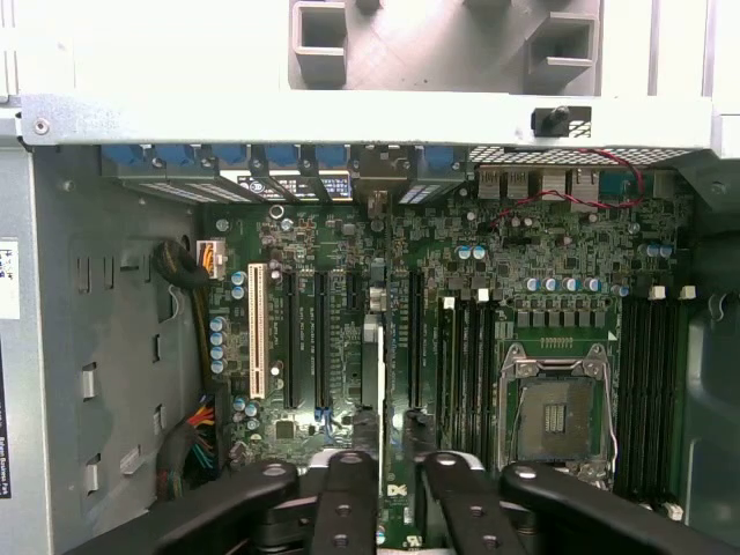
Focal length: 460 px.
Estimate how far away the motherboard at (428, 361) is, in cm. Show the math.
Physical size ~ 30.4 cm
Opposite edges: (228, 386), (678, 332)
Size in pixels = sqrt((678 - 228)**2 + (386 - 332)**2) = 453 px
Distance from the camera = focal length * physical size / size in pixels = 460 * 30.4 / 453 = 30.9 cm
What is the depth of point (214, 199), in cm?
26.8
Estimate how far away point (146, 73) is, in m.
0.30
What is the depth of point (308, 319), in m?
0.30
